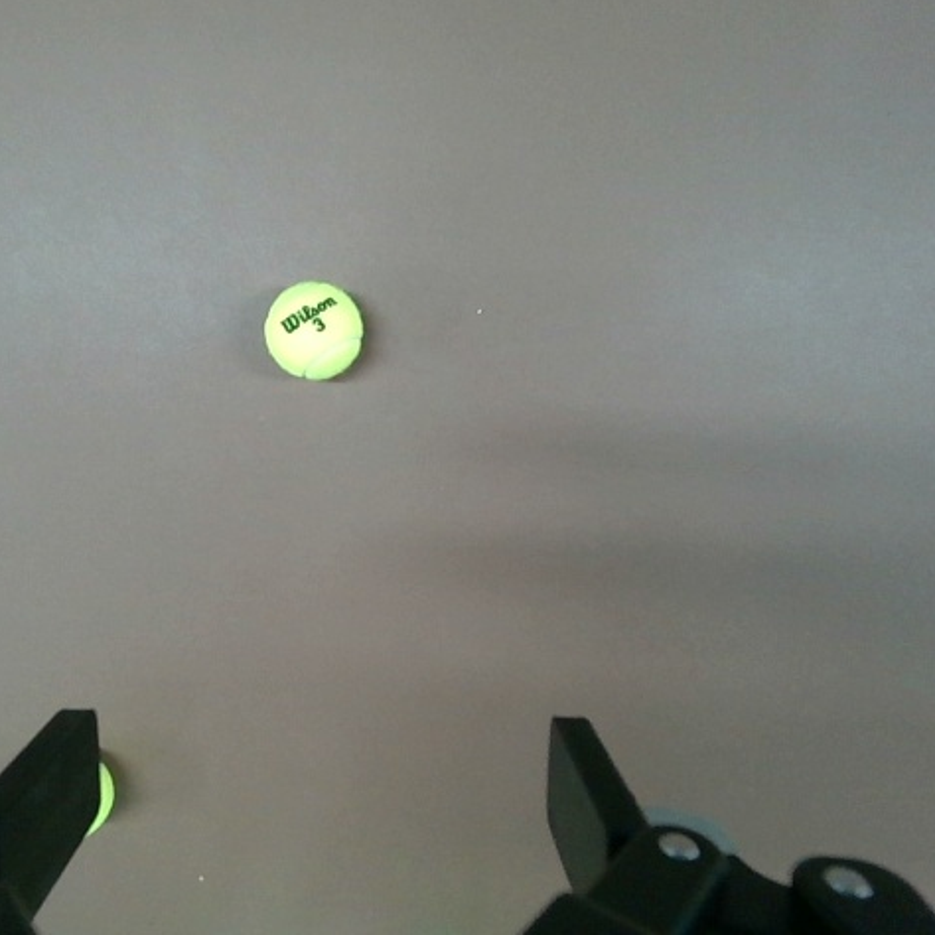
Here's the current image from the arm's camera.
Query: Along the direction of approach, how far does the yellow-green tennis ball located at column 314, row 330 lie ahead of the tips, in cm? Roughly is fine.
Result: The approach depth from the fingertips to the yellow-green tennis ball located at column 314, row 330 is about 37 centimeters.
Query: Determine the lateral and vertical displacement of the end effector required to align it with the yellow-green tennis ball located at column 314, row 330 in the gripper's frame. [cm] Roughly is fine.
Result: To point right at the yellow-green tennis ball located at column 314, row 330, I need to shift 3 centimeters left and 13 centimeters up.
